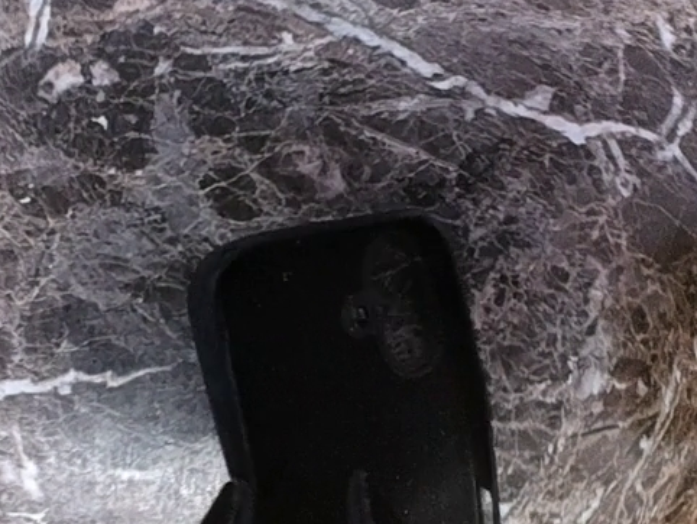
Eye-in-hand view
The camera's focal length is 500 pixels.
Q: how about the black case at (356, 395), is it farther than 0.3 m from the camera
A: nope
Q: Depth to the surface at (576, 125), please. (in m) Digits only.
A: 0.152
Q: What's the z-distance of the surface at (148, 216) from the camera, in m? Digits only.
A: 0.137
